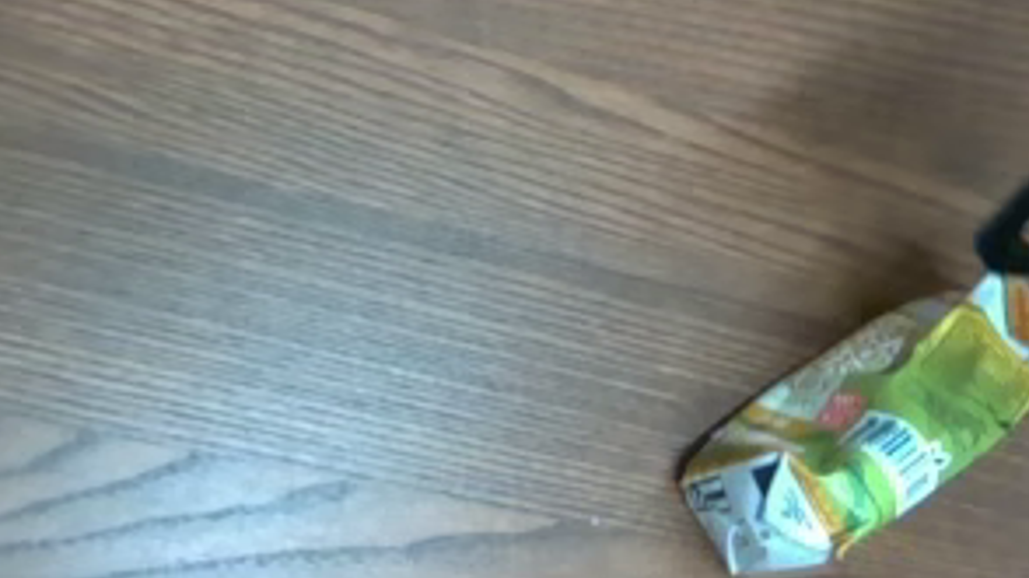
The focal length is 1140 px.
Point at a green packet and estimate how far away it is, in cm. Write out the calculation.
Location: (827, 457)
Opposite edges: (831, 350), (930, 495)
Size in pixels = sqrt((930 - 831)^2 + (495 - 350)^2) = 176 px
Real size ≈ 5.8 cm
Depth = focal length * real size / size in pixels = 1140 * 5.8 / 176 = 37.6 cm
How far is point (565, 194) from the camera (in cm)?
40.1
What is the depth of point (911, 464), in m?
0.342
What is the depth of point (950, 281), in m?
0.437
